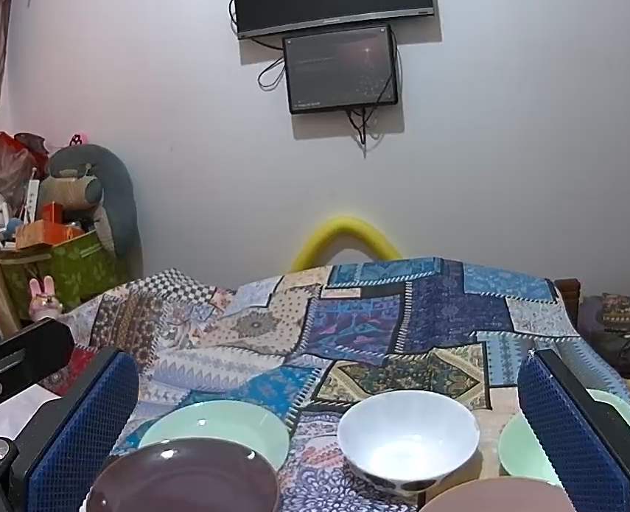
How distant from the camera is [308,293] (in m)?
1.019

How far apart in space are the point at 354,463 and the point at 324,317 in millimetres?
545

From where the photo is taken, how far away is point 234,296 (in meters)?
1.196

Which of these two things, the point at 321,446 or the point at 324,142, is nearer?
the point at 321,446

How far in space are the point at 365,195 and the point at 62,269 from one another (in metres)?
1.200

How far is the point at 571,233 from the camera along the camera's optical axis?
5.192ft

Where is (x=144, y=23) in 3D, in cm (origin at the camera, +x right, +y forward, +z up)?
(-73.6, 166.7, 97.8)

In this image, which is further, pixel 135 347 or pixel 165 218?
pixel 165 218

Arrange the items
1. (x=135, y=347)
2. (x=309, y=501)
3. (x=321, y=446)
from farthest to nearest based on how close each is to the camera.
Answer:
(x=135, y=347)
(x=321, y=446)
(x=309, y=501)

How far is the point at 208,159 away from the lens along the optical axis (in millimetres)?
1787

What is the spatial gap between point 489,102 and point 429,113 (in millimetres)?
229

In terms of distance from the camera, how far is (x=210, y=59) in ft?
5.453

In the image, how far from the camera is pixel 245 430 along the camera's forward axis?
547mm

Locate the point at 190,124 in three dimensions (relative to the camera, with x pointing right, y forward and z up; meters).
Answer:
(-0.511, 1.758, 0.529)

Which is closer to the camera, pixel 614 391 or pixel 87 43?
pixel 614 391

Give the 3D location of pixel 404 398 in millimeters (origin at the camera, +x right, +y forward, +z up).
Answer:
(101, 500, -164)

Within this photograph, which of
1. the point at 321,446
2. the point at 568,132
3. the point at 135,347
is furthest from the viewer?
the point at 568,132

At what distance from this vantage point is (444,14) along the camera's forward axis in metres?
1.436

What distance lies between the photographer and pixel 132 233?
71.18 inches

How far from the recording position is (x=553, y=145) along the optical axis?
59.00 inches

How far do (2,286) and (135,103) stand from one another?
0.976 metres

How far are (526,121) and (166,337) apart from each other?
1.401 metres

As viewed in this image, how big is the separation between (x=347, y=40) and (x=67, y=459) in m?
1.613
